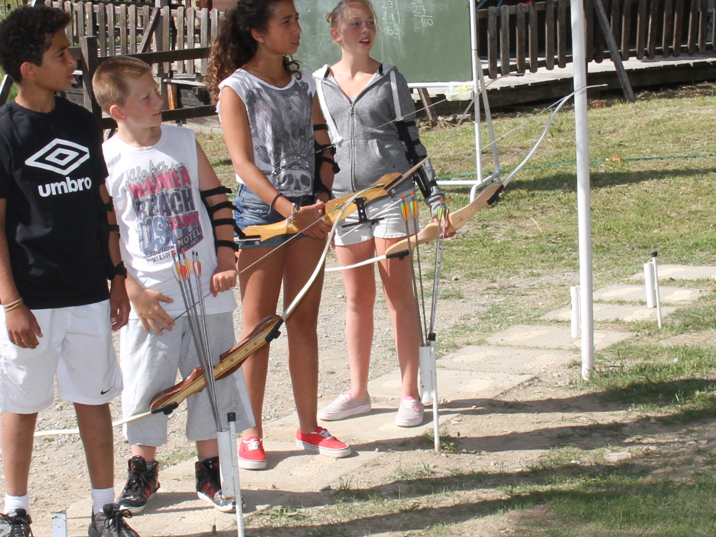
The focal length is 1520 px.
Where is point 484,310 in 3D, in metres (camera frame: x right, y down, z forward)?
(0.69, 0.23, 8.29)

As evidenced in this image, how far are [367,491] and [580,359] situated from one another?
1.98 metres

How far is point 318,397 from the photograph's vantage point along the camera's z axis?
21.8ft

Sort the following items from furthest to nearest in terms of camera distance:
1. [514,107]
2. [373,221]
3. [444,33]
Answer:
[514,107]
[444,33]
[373,221]

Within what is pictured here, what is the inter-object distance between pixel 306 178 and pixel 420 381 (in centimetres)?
96

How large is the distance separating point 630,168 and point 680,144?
117 centimetres

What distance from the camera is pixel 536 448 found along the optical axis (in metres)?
5.84

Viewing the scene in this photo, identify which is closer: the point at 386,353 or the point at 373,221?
the point at 373,221

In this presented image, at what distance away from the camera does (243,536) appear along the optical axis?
4.95m

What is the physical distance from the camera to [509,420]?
6.22m

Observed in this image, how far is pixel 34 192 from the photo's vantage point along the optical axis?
179 inches

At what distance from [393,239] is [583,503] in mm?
1338

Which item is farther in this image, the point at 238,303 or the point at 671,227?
the point at 671,227

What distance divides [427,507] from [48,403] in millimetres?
1333

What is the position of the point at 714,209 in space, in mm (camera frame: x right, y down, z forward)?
(2439, -403, 10407)

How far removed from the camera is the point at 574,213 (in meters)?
10.9

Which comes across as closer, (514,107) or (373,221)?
(373,221)

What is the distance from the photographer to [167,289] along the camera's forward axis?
17.1ft

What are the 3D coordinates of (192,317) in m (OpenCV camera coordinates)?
(-0.56, 0.16, 5.18)

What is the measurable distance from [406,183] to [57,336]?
69.8 inches

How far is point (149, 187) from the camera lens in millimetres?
5087

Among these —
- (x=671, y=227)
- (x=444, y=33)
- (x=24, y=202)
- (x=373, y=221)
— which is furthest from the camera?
(x=444, y=33)

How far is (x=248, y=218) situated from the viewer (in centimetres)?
577
